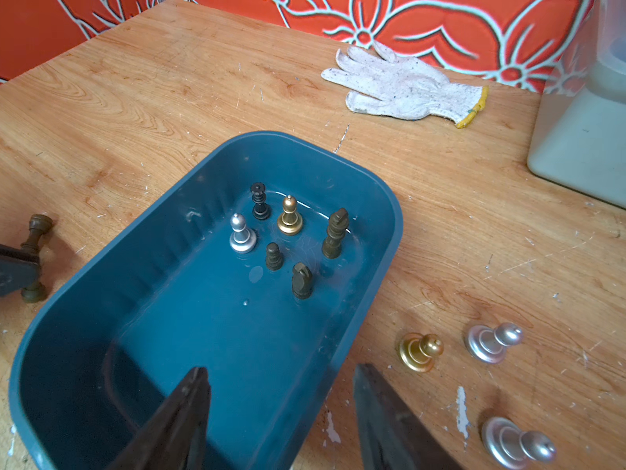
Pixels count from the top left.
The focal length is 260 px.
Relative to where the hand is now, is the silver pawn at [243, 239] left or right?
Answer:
Left
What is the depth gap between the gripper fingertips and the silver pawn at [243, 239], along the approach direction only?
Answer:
Approximately 14.8 cm
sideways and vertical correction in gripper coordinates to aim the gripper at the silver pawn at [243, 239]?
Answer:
3.6 cm to the left, 2.7 cm down
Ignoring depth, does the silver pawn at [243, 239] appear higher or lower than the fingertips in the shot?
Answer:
Higher
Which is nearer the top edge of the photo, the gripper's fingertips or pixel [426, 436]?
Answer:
The gripper's fingertips
